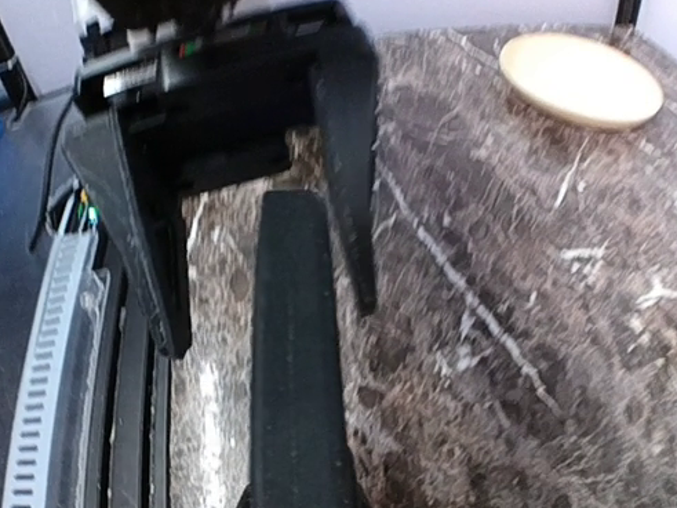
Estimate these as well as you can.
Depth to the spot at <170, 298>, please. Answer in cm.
about 12.6 centimeters

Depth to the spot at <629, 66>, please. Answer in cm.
about 48.8 centimeters

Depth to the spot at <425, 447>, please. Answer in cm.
about 25.7 centimeters

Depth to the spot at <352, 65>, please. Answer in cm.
about 13.3 centimeters

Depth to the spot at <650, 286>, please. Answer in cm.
about 31.4 centimeters

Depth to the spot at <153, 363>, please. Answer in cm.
about 31.0 centimeters

